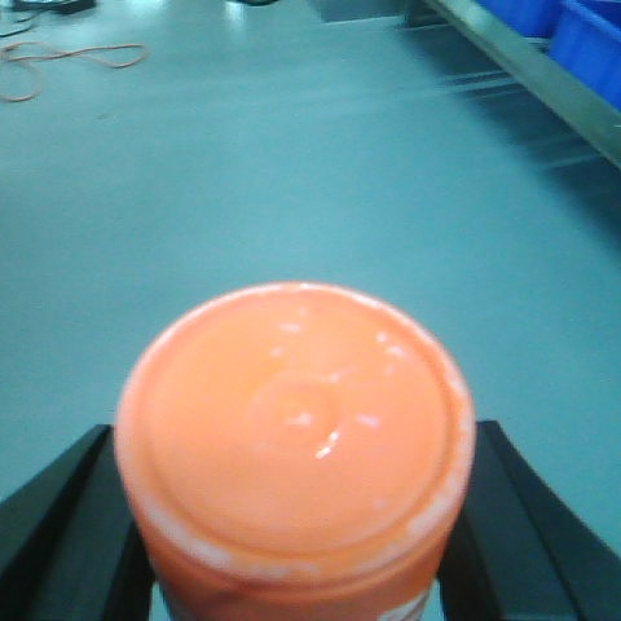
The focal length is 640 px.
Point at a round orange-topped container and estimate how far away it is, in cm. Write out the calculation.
Pixel: (294, 390)
Endpoints: (115, 451), (474, 451)
Size in the image = 474 - 115 = 359 px
Physical size: about 5.1 cm
Distance = focal length * physical size / size in the image = 640 * 5.1 / 359 = 9.1 cm
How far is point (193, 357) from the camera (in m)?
0.10
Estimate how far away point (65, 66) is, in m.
2.56
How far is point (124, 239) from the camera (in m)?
1.76
